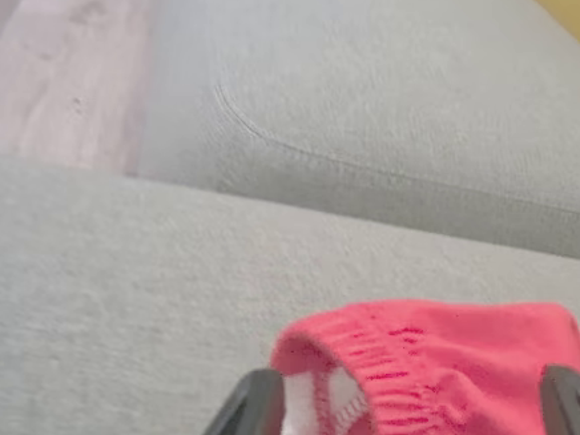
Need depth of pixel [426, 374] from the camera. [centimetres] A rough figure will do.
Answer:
Looks like 14 cm.
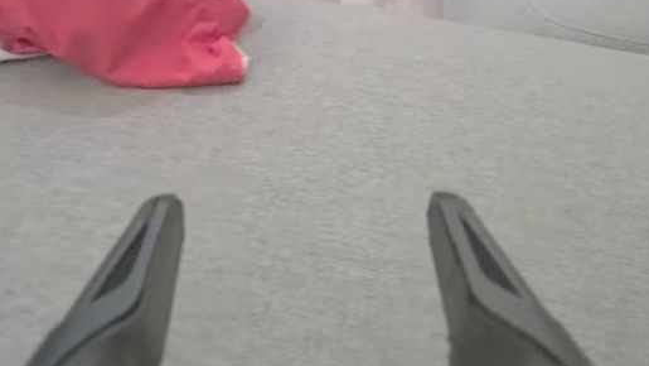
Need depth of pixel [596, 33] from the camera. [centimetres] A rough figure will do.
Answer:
Looks like 63 cm.
